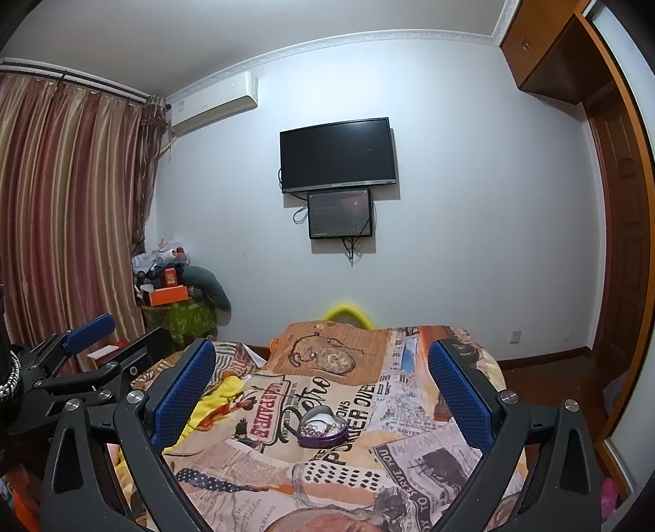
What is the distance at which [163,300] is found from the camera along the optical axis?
4.745 ft

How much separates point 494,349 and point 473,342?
95.7cm

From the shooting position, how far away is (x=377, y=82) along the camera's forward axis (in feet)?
4.709

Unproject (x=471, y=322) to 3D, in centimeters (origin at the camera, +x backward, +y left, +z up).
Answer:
(-148.6, -94.7, -36.6)

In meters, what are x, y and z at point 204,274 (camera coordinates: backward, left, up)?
(-1.679, 0.862, -0.060)

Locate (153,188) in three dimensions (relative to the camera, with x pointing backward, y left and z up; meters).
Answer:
(-1.932, 1.604, 0.725)

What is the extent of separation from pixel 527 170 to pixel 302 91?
1.662 m

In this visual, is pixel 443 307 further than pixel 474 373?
Yes

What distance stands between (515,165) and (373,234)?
3.646 feet

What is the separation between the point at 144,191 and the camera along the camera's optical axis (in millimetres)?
1799

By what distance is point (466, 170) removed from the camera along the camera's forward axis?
138.2 cm

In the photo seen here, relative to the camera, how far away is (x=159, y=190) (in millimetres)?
1965

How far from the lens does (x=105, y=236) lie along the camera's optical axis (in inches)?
54.55

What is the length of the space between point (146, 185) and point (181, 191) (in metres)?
0.371

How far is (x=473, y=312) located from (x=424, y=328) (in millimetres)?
778

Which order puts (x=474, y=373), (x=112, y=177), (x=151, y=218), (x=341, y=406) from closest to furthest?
(x=474, y=373) < (x=341, y=406) < (x=112, y=177) < (x=151, y=218)

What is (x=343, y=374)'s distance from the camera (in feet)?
2.462

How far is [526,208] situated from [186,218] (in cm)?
255.5

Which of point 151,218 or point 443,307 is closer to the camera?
point 443,307

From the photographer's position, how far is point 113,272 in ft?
4.706

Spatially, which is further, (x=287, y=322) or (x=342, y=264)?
(x=287, y=322)

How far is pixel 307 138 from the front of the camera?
5.023ft

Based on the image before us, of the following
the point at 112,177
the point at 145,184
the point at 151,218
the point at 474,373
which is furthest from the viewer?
the point at 151,218
